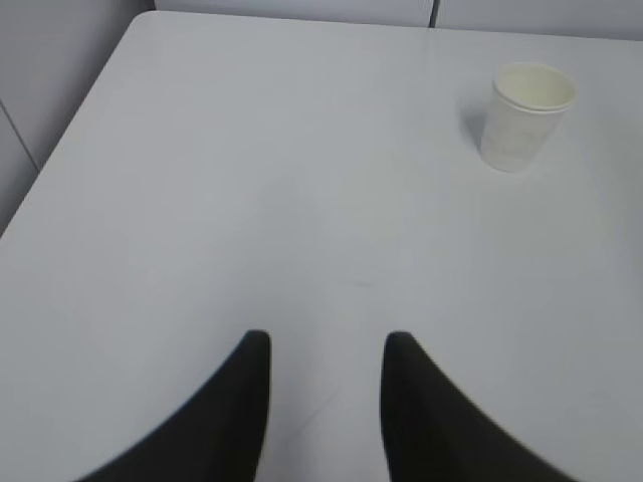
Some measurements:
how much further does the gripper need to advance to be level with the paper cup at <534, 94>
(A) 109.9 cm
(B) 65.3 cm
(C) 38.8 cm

(C)

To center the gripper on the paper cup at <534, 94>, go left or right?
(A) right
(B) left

(A)

